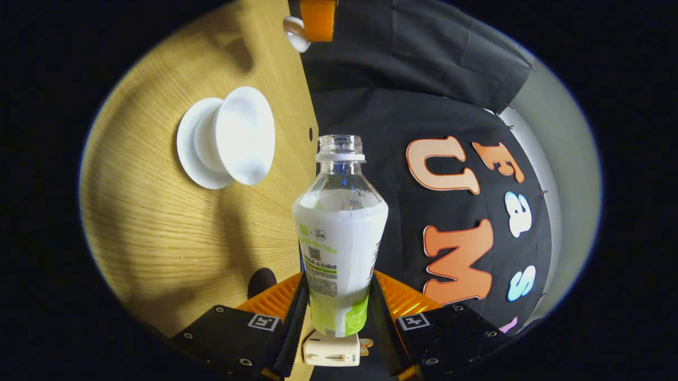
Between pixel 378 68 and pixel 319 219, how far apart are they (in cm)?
89.4

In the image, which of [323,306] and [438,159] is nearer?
[323,306]

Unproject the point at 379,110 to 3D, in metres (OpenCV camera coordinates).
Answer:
(0.203, -0.458, 0.779)

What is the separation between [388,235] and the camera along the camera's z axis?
1.795ft

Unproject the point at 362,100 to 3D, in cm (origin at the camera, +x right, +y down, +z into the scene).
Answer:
(12.3, -53.5, 80.4)

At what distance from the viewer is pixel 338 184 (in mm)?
95

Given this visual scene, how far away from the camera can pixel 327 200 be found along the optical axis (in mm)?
89

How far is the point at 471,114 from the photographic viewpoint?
0.741 metres

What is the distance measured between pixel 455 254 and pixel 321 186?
61.7 cm

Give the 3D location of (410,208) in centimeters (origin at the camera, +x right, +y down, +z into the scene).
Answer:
(24.6, 7.1, 56.8)

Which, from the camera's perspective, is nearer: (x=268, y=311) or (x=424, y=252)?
(x=268, y=311)

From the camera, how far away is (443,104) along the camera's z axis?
2.558ft

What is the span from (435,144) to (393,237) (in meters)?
0.497

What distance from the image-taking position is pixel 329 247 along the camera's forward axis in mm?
88

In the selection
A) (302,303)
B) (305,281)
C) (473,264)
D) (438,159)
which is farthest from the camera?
(438,159)

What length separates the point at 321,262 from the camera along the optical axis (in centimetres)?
9.4

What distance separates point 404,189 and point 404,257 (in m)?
0.272

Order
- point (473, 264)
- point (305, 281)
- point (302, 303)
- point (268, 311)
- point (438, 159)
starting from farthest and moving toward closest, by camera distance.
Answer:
point (438, 159) > point (473, 264) > point (305, 281) > point (302, 303) > point (268, 311)

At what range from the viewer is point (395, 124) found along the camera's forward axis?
733 millimetres

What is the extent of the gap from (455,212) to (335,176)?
0.624m

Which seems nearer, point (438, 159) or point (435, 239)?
point (435, 239)

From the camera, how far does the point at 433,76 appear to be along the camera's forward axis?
2.075 ft

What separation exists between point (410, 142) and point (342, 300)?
0.733 meters
